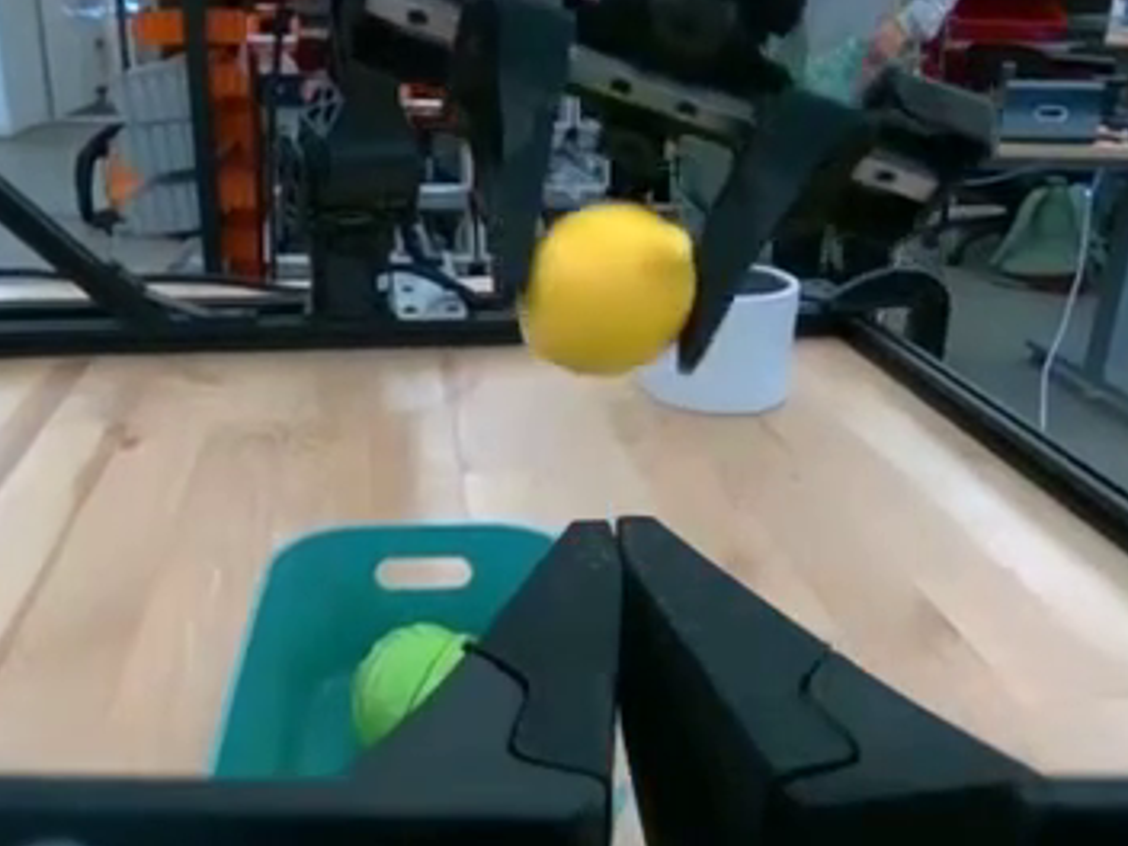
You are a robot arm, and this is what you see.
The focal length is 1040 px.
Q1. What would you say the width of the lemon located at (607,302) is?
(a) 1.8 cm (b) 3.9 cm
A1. (b) 3.9 cm

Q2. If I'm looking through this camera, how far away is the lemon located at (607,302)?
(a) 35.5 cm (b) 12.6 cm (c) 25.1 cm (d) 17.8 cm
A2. (c) 25.1 cm

